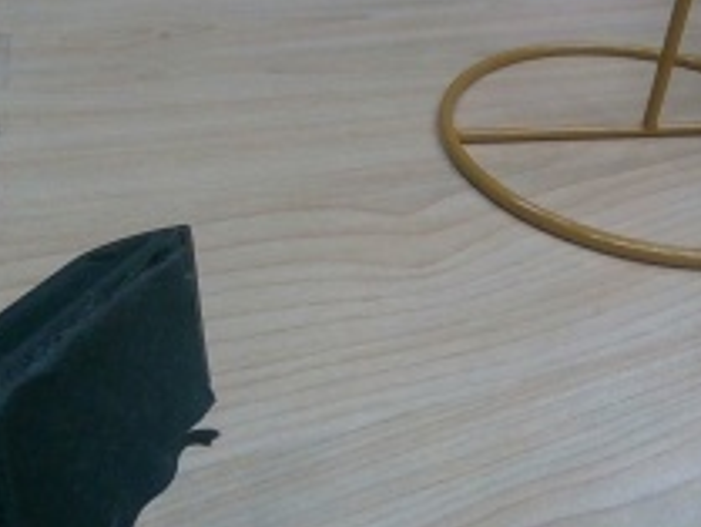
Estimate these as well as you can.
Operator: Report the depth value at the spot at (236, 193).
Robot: 23.8 cm.
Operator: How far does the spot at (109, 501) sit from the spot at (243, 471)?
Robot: 8.3 cm.
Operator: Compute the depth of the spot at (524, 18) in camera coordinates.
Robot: 36.0 cm.
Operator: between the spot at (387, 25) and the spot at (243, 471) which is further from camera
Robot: The spot at (387, 25).
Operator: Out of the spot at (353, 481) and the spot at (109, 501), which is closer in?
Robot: The spot at (109, 501).
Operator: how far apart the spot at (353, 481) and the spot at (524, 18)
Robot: 28.1 cm.
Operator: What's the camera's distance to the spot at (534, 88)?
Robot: 29.5 cm.
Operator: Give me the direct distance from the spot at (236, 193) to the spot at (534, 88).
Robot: 13.5 cm.
